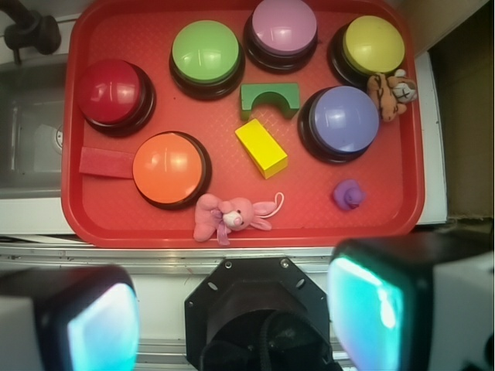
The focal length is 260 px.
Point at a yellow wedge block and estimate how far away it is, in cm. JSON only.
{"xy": [261, 147], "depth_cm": 27.6}
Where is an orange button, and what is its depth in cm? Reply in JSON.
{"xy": [169, 168], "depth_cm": 25.7}
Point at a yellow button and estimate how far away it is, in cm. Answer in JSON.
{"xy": [373, 45], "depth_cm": 26.8}
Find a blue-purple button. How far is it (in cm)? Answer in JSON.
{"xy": [342, 120], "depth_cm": 26.2}
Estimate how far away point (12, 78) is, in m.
0.298
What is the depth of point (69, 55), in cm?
28.3
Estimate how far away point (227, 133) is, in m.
0.292
